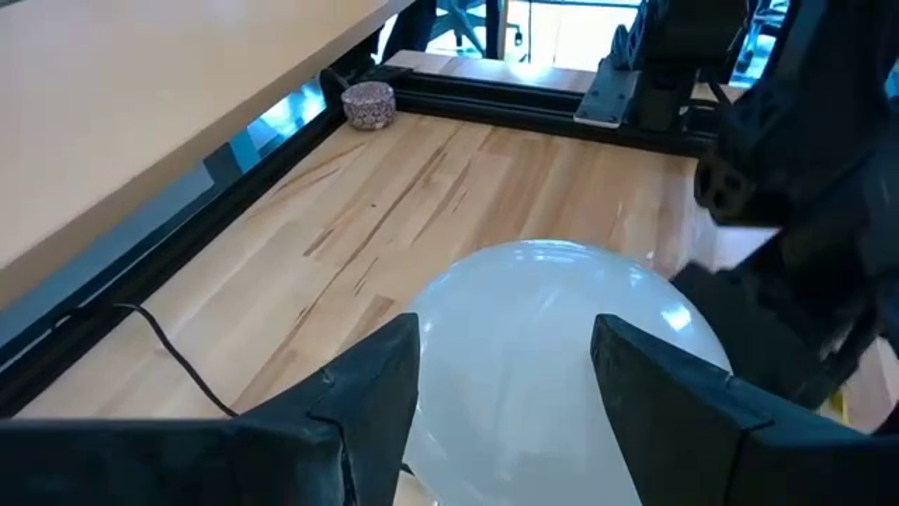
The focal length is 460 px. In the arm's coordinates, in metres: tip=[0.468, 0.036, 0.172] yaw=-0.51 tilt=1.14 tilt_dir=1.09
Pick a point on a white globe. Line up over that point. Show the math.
White globe: pixel (538, 422)
Spot straight below the gripper: below the picture
Gap right in the picture ≈ 0.010 m
Gap up in the picture ≈ -0.012 m (as if seen from straight overhead; perspective puts the point's pixel above the landing spot)
Picture right, in the arm's axes = (cos(yaw), sin(yaw)) = (cos(-0.51), sin(-0.51)) = (0.873, -0.488)
Picture up, in the arm's axes = (-sin(yaw), cos(yaw)) = (0.488, 0.873)
Move = gap right × picture right + gap up × picture up = 0.010 × (0.873, -0.488) + (-0.012) × (0.488, 0.873) = (0.003, -0.015) m
Target = tip + move = (0.468, 0.036) + (0.003, -0.015) = (0.471, 0.021) m
Length of the move = √(0.003² + (-0.015)²) = 0.015 m
Lined up before moving (within 0.02 m)? 0.015 < 0.02, so yes
